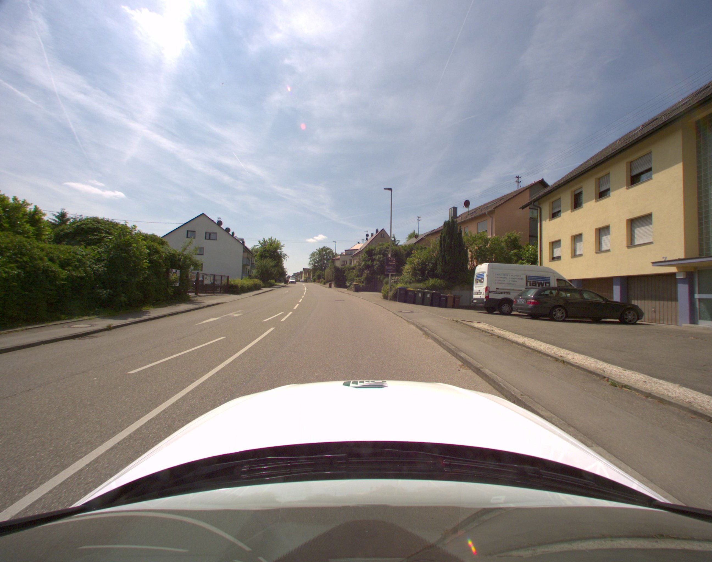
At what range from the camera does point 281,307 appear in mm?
16191

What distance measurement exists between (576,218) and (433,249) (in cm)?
896

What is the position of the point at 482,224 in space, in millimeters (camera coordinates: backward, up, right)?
(-26954, 5515, 12300)

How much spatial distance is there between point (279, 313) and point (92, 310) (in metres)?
7.35

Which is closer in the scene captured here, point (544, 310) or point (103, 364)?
point (103, 364)

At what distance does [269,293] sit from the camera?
2998 cm

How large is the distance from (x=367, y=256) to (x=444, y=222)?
50.3ft

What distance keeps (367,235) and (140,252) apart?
5492 centimetres

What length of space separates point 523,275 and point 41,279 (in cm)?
2008

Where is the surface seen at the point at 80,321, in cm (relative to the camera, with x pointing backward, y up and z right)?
(-971, -151, -1022)

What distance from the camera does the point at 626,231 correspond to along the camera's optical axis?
1266 centimetres

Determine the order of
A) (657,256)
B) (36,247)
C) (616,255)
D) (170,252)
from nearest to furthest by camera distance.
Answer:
(36,247) → (657,256) → (616,255) → (170,252)

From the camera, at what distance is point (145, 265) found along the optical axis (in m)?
13.2

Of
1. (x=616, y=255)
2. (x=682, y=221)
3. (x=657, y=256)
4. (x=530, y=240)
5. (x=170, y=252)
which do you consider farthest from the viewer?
(x=530, y=240)

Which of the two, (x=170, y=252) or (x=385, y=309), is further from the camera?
(x=170, y=252)

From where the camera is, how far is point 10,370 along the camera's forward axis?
16.8ft

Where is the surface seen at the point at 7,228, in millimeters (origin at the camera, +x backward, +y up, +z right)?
(-14534, 2766, -19310)

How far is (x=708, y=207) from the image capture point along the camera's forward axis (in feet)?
32.6

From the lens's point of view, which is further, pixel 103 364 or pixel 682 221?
pixel 682 221

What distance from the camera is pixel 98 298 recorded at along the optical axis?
1098 centimetres

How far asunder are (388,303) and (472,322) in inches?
347

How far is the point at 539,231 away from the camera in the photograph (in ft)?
63.3

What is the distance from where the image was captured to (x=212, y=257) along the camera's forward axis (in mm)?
44890
